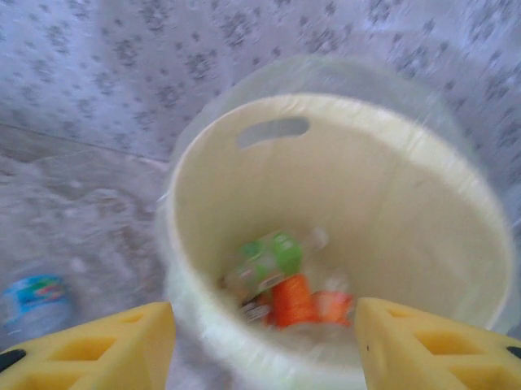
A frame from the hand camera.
Would you be wrong to say the blue-label bottle @ (32, 296) is in neither the centre nor the right of the picture?
No.
Does moving the blue-label bottle @ (32, 296) a short way to the left in the image take it farther from the green-label bottle @ (273, 257)?
Yes.
Would a gripper starting at the right edge of the image have more or less risk of hitting the cream bin @ (391, 179) than one at the left edge?
More.
